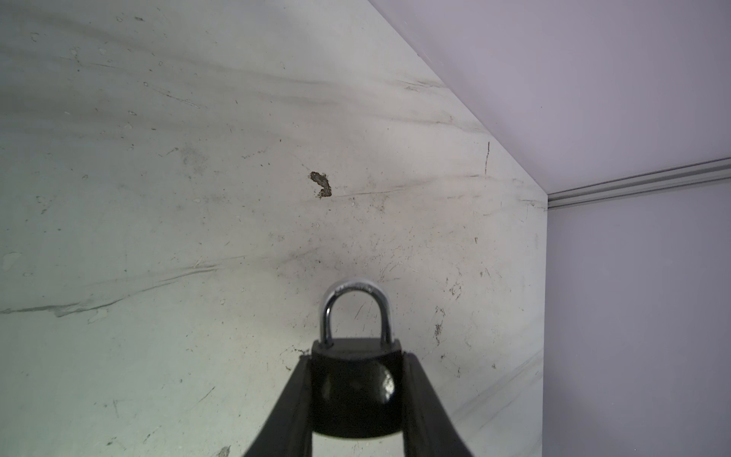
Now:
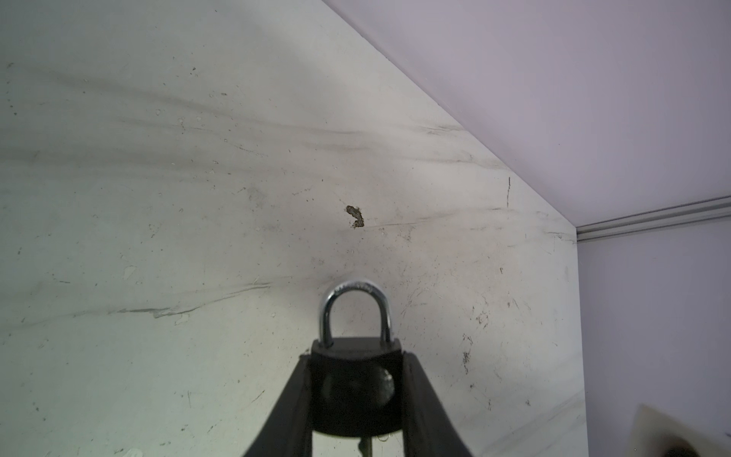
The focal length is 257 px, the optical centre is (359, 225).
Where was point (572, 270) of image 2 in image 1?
[541, 238]
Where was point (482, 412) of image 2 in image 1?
[451, 380]
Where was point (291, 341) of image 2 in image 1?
[246, 330]
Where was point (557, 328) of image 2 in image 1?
[524, 294]
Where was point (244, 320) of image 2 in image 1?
[185, 311]
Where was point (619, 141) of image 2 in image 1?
[601, 105]
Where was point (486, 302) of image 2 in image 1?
[459, 273]
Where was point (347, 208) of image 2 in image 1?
[312, 175]
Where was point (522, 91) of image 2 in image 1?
[510, 43]
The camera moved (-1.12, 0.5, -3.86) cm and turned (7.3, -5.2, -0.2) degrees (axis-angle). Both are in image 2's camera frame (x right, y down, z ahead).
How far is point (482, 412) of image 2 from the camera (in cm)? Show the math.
Same point in image 1: (451, 380)
Lens distortion: small, but non-square pixels can throw off triangulation
Depth ≈ 36.8 cm
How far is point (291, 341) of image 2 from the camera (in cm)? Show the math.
Same point in image 1: (246, 330)
Lens distortion: small
Corrected for the turn = (246, 330) rotated by (-7.3, 5.2, 0.2) degrees = (266, 365)
Disparity in x = 266 - 291 = -25 px
Pixels from centre = 266 - 359 = -93 px
Depth = (focal length · move right - pixels from centre · move ahead) / disparity = (257 · (-1.12) - (-93) · (-3.86)) / (-25) = (-287.84 - 358.98) / (-25) = -646.82 / (-25) = 25.9 cm
